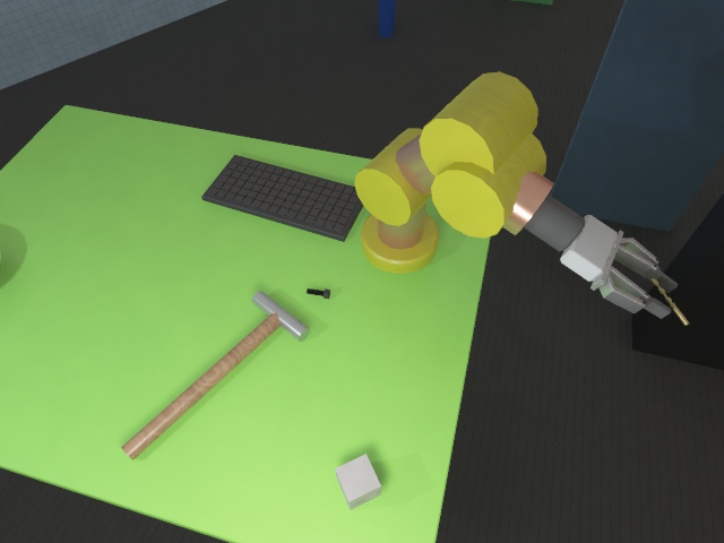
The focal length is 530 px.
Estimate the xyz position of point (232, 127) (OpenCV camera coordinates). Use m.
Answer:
(-0.648, -0.721, 2.626)

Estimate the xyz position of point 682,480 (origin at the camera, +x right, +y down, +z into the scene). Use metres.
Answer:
(0.974, 0.634, 1.595)

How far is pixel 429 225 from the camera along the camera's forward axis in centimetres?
93.8

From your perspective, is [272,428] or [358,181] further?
[358,181]

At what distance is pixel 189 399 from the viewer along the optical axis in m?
0.764

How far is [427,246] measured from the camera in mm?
911

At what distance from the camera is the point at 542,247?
2139 mm

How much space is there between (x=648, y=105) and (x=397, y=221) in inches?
55.45

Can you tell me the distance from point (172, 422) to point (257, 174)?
0.510 meters

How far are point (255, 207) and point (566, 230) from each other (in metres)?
0.579

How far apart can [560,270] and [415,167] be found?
1.515m

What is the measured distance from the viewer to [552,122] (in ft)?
8.539

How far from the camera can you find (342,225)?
3.168 feet

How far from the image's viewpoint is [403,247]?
35.53 inches

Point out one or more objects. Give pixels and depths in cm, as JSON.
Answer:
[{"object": "keyboard", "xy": [286, 197], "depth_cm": 101.5}, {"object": "hammer", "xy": [218, 371], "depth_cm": 78.9}, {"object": "block", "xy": [358, 481], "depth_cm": 67.1}]

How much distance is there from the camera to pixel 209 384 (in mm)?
781

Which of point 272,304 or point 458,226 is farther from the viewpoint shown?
point 272,304

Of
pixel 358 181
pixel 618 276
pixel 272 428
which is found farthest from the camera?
pixel 358 181
